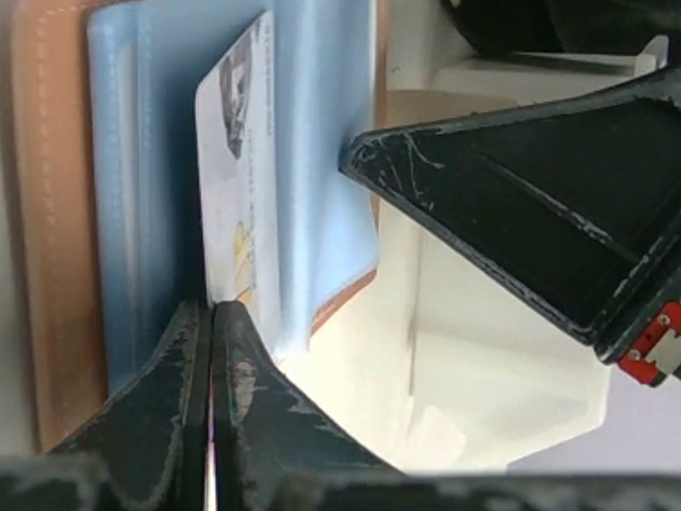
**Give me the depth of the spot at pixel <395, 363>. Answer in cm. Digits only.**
33.9

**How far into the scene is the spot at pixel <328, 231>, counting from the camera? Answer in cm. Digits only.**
21.5

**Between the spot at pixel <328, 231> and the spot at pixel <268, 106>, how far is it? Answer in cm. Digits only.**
5.4

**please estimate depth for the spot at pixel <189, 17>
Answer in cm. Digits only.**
13.6

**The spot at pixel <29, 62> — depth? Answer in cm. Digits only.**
10.9

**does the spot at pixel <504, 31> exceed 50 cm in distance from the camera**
No.

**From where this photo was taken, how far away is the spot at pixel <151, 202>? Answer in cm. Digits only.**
13.1

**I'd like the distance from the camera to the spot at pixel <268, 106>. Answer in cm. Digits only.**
16.9

